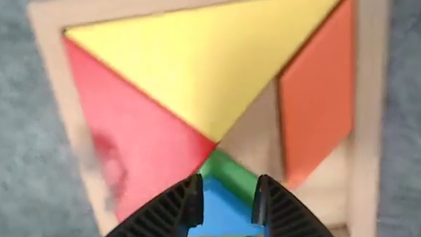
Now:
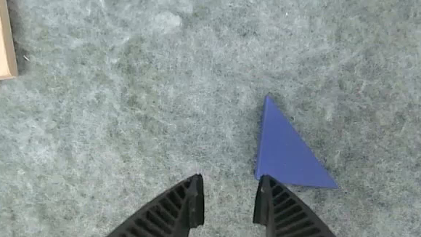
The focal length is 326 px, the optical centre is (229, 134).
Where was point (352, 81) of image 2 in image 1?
out of view
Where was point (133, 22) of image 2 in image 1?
out of view
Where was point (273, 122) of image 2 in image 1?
out of view
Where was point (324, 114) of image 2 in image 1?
out of view
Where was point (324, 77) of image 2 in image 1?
out of view
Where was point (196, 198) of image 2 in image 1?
on the gripper
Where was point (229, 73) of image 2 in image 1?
out of view
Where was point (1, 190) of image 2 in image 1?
out of view
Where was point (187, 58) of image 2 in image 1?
out of view
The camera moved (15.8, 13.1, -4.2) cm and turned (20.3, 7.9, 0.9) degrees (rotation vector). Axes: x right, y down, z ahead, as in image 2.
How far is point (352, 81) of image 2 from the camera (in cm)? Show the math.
In image 1: out of view, so can't triangulate
Depth ≈ 19.1 cm
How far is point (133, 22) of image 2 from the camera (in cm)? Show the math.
In image 1: out of view, so can't triangulate
Depth ≈ 18.0 cm
